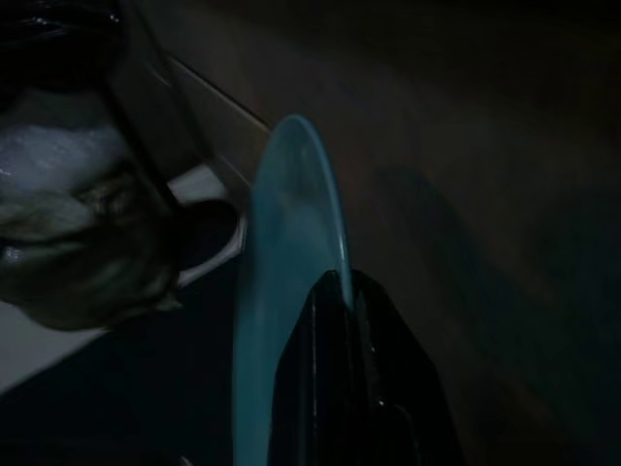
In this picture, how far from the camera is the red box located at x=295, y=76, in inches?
not in view

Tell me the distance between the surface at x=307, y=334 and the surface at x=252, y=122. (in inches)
17.1

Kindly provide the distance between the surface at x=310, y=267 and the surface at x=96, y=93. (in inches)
33.3

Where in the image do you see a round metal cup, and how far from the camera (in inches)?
round metal cup not found

